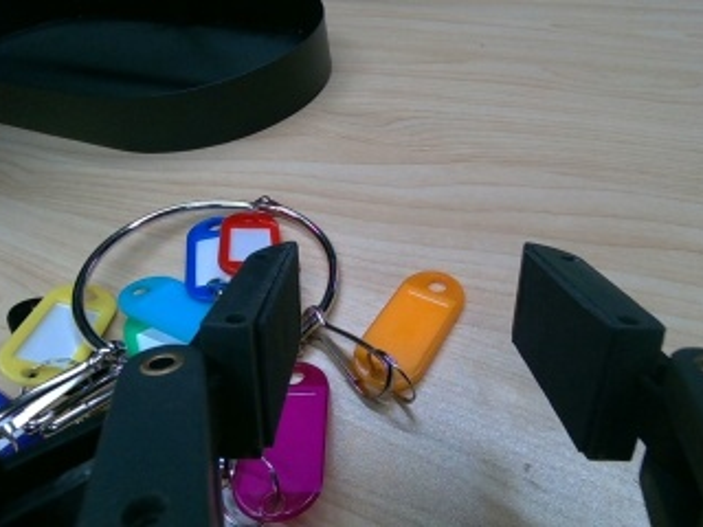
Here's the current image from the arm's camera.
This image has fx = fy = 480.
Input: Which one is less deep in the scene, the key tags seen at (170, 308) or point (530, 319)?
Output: point (530, 319)
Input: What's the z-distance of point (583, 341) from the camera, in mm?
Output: 75 mm
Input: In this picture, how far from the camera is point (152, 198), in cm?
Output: 21.4 cm
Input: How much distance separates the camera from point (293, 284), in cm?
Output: 9.7 cm
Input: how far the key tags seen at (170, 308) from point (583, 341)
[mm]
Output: 128 mm
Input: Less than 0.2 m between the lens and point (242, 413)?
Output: yep
